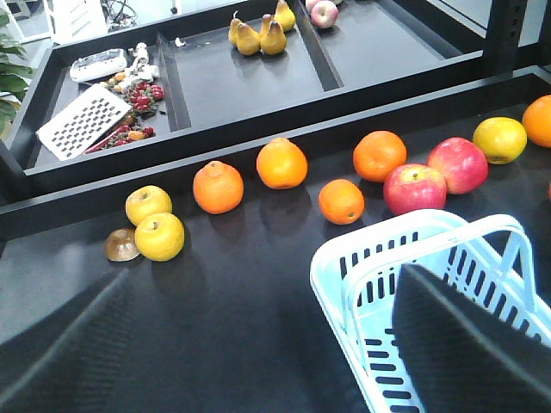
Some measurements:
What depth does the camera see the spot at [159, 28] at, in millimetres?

1382 millimetres

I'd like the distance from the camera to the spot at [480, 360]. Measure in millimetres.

74 millimetres

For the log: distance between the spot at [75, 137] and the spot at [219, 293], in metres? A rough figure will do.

0.61 metres

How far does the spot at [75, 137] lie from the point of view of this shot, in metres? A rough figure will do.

1.03 metres

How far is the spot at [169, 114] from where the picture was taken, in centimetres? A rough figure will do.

107 centimetres

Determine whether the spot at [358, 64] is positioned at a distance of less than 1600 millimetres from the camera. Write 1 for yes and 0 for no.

1

